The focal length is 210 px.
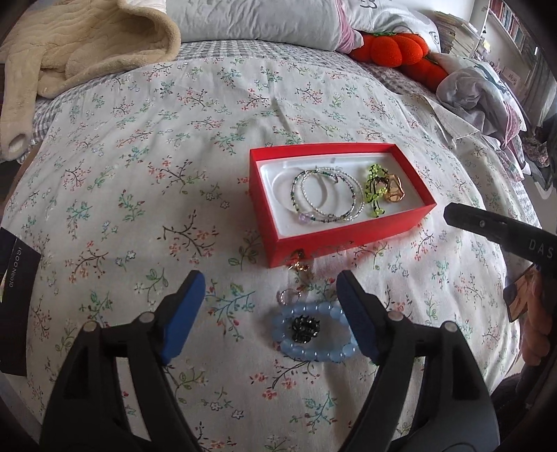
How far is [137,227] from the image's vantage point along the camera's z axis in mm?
183

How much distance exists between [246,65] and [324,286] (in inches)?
16.21

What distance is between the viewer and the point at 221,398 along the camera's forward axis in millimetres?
121

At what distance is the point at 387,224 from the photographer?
172mm

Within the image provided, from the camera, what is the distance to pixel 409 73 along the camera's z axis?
55.1 cm

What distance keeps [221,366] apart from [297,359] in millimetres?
63

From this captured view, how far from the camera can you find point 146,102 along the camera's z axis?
12.68 inches

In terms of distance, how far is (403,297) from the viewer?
17.7cm

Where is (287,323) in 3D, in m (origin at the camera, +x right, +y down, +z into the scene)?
(0.015, 0.089, 0.166)

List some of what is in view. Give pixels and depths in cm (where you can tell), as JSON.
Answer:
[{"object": "floral bedsheet", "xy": [139, 156], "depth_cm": 23.6}, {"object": "blue bead bracelet", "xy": [315, 332]}]

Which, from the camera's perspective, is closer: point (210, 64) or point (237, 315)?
point (237, 315)

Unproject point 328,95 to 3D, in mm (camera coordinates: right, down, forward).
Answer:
(119, -249, 368)

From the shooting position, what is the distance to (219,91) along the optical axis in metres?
0.337

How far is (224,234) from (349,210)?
4.64 inches

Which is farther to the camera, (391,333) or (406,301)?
(406,301)

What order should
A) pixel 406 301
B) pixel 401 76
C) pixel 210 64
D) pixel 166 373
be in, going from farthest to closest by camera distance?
pixel 401 76 > pixel 210 64 > pixel 406 301 > pixel 166 373

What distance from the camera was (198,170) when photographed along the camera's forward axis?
22.6cm

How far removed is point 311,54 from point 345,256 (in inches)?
23.05
